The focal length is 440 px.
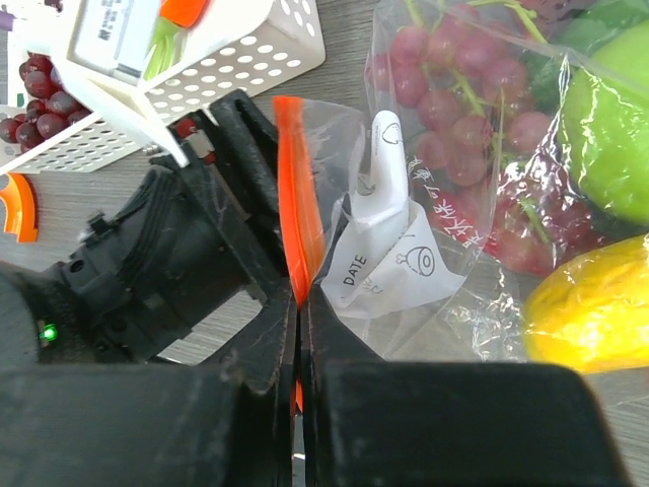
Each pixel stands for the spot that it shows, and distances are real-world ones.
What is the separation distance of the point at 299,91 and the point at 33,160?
8.62 inches

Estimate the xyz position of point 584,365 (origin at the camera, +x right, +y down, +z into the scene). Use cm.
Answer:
(10.4, 4.9, 17.9)

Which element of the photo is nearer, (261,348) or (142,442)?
(142,442)

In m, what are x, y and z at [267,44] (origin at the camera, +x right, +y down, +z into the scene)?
(-0.032, -0.111, 0.244)

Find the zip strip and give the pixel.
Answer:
(292, 202)

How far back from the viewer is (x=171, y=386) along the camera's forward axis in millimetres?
33

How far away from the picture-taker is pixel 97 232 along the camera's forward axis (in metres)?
0.171

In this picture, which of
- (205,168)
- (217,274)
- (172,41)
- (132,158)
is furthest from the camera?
(132,158)

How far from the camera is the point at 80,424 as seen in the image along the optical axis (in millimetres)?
31

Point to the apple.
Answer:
(646, 112)

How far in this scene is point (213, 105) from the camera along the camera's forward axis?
0.511ft

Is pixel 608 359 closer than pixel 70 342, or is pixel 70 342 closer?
pixel 70 342

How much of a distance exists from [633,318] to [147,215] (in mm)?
187

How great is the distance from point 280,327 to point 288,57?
0.698ft

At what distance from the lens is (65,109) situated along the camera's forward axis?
1.094 feet

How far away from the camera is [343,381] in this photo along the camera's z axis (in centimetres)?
3.5

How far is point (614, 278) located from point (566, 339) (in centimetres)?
2.9

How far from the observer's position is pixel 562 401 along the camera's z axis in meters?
0.034

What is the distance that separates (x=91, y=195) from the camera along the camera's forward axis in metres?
0.418
